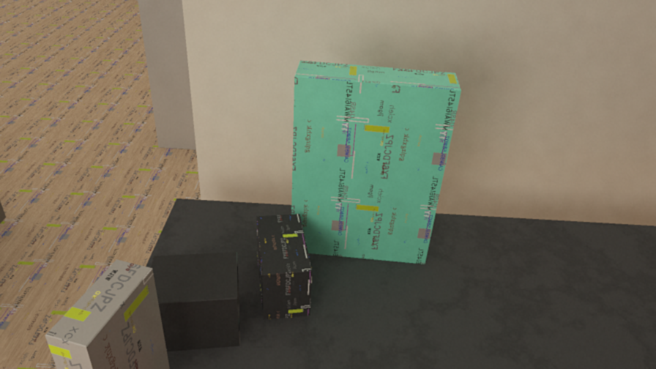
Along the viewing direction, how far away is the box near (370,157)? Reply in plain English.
Seen from the camera, the box near (370,157) lies at a depth of 68.6cm.
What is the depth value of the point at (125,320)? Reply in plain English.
From where the picture was taken, the point at (125,320) is about 45.2cm away.
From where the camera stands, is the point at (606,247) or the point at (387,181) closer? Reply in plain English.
Between the point at (606,247) and the point at (387,181), the one closer to the camera is the point at (387,181).
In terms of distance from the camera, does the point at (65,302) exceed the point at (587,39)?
yes
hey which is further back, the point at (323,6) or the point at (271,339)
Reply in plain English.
Of the point at (323,6) and the point at (271,339), the camera is farther from the point at (323,6).
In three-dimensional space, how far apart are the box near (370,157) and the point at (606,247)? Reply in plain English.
The actual distance between the box near (370,157) and the point at (606,247) is close to 43.8cm.
